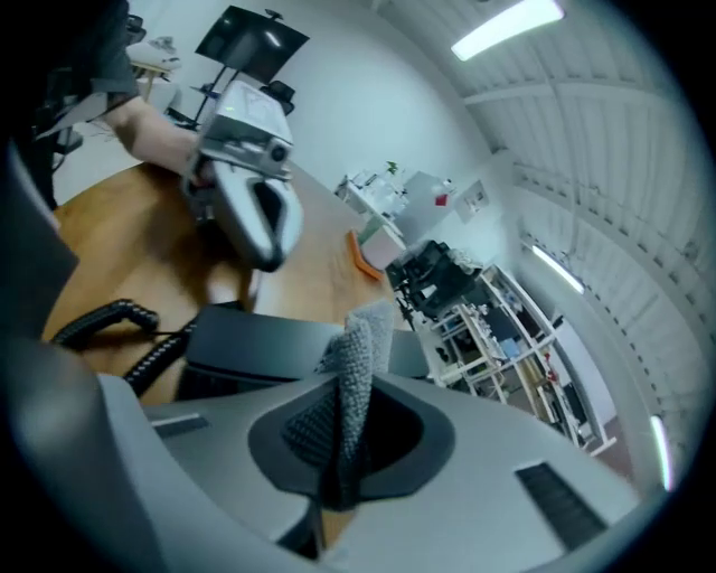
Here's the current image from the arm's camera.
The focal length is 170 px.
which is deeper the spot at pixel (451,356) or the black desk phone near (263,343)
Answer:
spot at pixel (451,356)
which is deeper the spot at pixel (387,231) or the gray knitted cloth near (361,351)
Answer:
spot at pixel (387,231)
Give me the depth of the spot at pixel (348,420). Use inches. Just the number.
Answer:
3.1
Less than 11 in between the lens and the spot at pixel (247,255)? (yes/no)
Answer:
yes
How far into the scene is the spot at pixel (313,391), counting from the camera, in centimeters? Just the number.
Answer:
7.3
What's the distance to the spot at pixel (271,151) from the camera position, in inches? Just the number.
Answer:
5.1
